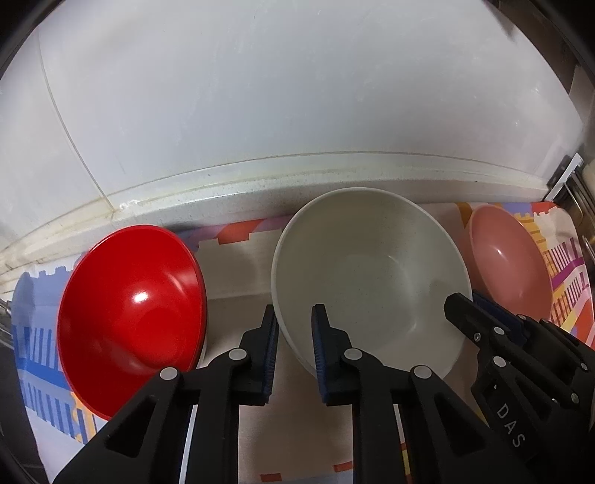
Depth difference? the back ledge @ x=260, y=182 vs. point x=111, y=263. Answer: Just about 4.9 centimetres.
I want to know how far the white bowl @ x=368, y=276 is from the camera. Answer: 16.1 centimetres.
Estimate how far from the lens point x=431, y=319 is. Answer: 13.1 centimetres.
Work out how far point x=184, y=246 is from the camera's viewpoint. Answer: Looks like 11.3 centimetres.
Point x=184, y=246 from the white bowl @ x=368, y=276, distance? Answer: Roughly 12.5 centimetres in a straight line.
